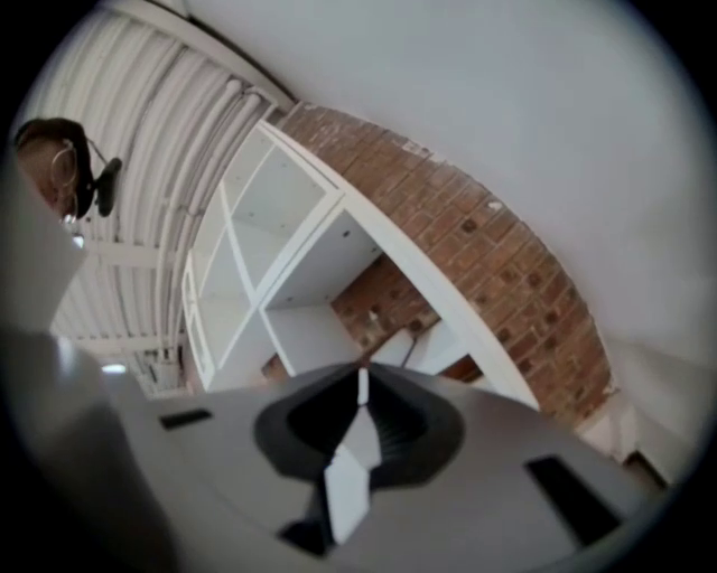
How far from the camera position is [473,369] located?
39.1cm

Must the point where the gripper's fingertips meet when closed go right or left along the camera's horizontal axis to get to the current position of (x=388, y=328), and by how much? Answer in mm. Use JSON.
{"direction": "right", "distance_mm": 95}

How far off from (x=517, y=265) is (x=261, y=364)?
1.029 m

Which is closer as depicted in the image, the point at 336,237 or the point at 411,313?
the point at 336,237

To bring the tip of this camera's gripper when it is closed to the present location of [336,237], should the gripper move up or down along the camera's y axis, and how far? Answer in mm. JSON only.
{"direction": "up", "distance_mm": 129}

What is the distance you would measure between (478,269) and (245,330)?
62.8 cm

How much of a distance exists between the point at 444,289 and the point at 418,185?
47.7 centimetres

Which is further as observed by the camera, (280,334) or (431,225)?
(431,225)

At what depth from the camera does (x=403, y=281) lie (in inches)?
19.69

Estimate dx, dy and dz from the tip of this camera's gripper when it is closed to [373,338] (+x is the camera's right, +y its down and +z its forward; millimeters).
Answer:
(51, 129, 427)

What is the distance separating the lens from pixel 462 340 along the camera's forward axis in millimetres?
162

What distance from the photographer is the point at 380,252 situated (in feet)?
1.419

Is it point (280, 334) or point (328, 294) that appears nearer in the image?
point (280, 334)

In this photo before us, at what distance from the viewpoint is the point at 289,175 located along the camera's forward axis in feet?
1.424

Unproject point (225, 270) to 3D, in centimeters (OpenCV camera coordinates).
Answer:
(-51.7, -4.8, 54.9)

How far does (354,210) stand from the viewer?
0.738ft

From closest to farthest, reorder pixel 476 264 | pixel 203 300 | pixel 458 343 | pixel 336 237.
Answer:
pixel 458 343, pixel 336 237, pixel 476 264, pixel 203 300

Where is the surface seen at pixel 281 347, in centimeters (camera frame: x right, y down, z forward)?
(-14.5, 12.0, 28.5)

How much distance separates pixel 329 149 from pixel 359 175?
0.284 m

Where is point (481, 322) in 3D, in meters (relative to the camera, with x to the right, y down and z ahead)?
(0.125, 0.042, 0.151)

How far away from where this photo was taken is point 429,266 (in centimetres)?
17.7

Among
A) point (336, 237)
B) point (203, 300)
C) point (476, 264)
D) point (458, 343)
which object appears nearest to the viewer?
point (458, 343)

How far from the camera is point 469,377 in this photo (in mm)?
391

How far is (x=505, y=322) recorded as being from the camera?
365 millimetres

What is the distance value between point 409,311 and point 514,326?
0.302 metres

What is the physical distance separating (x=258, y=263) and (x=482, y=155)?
2.447 ft

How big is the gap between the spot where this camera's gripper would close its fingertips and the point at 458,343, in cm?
13.2
